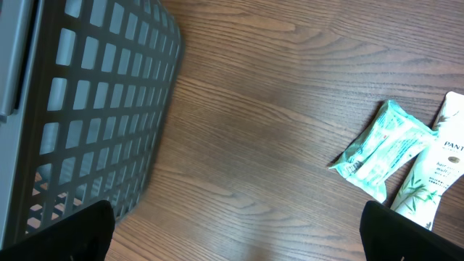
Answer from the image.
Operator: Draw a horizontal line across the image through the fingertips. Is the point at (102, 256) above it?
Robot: No.
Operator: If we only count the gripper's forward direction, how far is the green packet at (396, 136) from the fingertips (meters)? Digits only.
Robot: 0.201
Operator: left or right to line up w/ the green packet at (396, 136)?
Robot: right
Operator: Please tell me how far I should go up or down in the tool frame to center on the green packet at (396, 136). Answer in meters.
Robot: down by 0.068
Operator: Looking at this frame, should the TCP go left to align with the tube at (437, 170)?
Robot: No.
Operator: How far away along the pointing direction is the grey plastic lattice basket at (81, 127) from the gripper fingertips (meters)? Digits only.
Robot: 0.122
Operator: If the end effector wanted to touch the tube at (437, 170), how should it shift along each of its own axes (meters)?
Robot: right by 0.255, down by 0.100, forward by 0.169
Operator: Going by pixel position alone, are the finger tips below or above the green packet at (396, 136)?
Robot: Below.
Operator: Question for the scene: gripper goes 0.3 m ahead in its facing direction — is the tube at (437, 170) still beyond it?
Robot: No.
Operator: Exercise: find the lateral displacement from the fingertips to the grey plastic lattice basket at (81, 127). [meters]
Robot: left by 0.137
